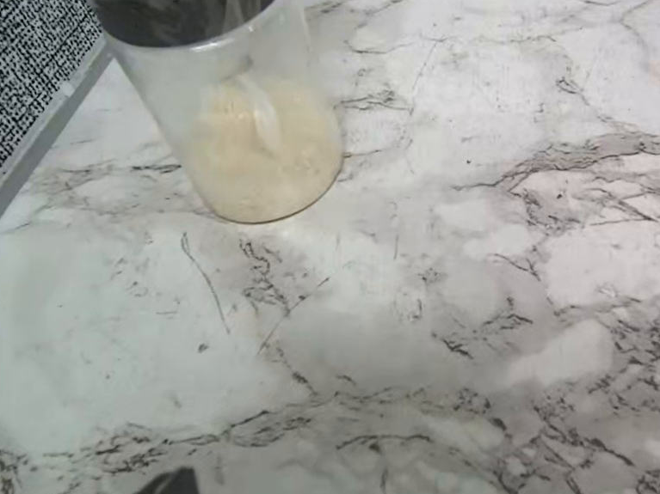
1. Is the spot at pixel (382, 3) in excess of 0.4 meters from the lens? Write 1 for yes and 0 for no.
0
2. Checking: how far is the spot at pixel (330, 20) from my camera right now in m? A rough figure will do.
about 0.32 meters
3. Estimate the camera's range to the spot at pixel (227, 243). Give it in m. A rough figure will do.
about 0.25 meters
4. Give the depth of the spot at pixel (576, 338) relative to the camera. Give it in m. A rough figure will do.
about 0.19 meters
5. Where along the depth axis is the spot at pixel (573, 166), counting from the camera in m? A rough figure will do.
about 0.23 meters
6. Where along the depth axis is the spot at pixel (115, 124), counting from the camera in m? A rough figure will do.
about 0.31 meters
